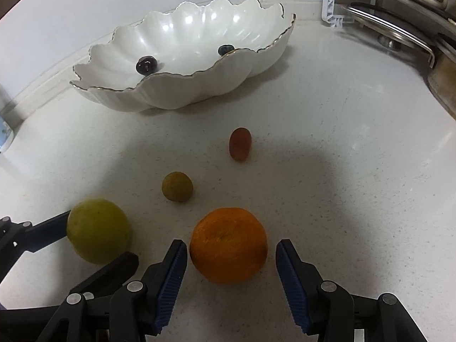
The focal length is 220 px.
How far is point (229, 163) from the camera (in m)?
0.18
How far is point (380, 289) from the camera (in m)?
0.11
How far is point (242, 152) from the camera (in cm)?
17.2
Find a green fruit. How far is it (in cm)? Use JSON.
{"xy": [99, 230], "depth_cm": 12.0}
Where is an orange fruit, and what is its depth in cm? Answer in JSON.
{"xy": [229, 241], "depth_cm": 10.1}
